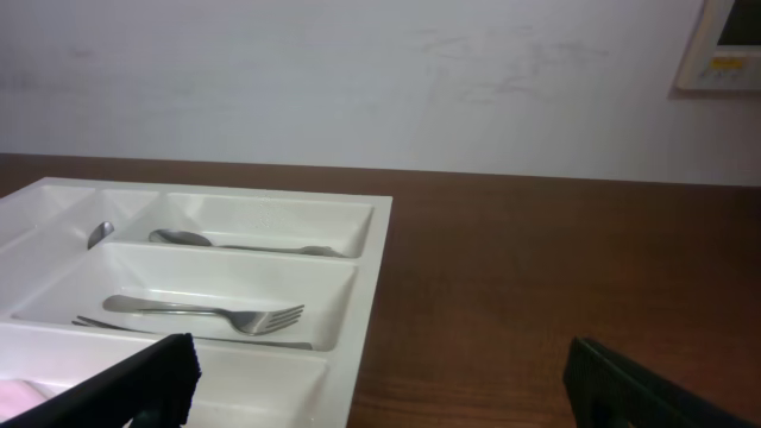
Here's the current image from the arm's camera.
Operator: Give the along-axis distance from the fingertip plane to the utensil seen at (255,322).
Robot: Roughly 18.7 cm.
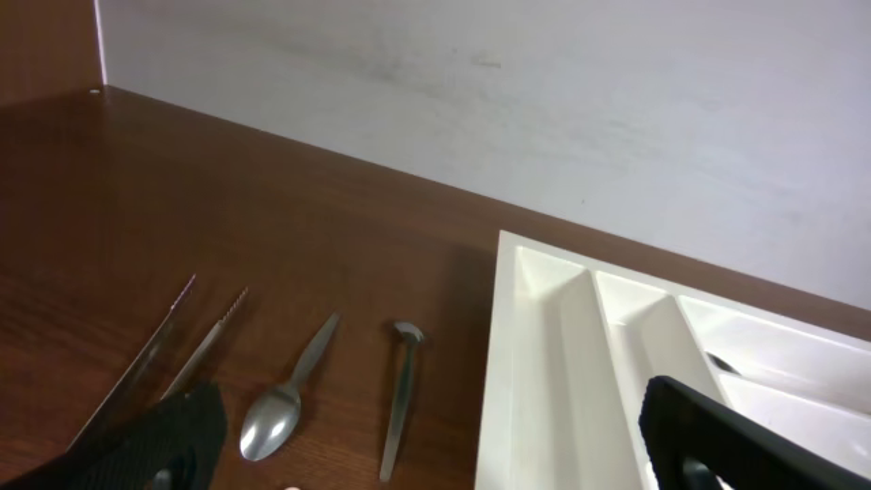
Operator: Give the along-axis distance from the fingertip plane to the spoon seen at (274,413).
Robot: Roughly 11.6 cm.
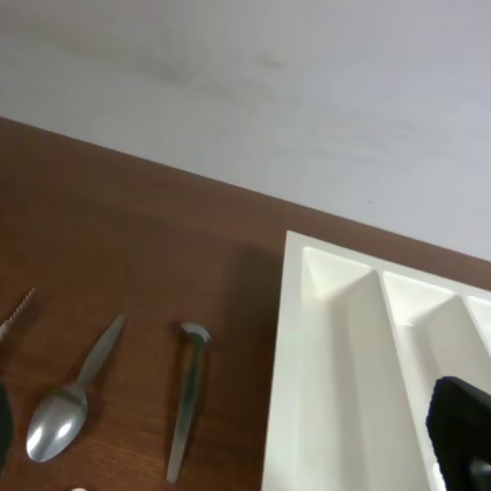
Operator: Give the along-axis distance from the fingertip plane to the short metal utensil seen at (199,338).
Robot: Roughly 21.1 cm.
